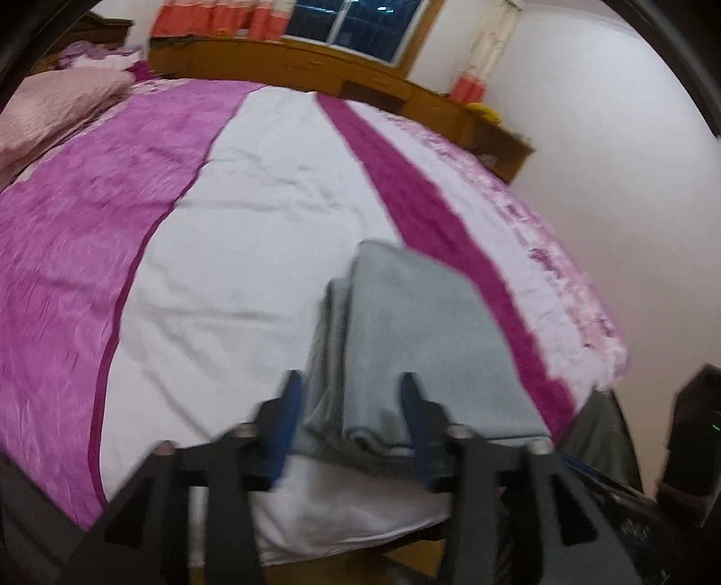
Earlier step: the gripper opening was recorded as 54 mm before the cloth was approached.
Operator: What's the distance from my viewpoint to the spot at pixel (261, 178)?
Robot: About 35.6cm.
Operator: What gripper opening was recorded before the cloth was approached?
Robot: The recorded gripper opening was 54 mm.
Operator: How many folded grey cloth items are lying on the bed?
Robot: There is one folded grey cloth item on the bed.
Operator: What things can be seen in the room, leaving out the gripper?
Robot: bed, bedspread, folded grey cloth, pillow, window, curtains, wooden cabinet
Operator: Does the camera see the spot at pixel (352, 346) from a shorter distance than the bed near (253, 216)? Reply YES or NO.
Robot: YES.
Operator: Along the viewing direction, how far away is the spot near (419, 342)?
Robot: About 17.5cm.
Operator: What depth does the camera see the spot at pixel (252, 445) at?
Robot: About 6.9cm.
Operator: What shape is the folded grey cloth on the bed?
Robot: roughly rectangular
